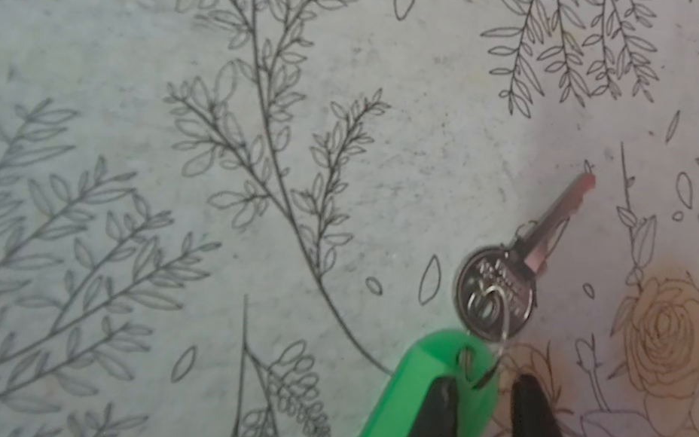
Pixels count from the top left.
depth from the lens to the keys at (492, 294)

10.8 cm

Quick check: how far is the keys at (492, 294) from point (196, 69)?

7.1 cm

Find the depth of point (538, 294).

11.0 cm

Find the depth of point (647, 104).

10.8 cm

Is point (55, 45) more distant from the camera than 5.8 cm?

yes

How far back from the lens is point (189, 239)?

10.2 cm

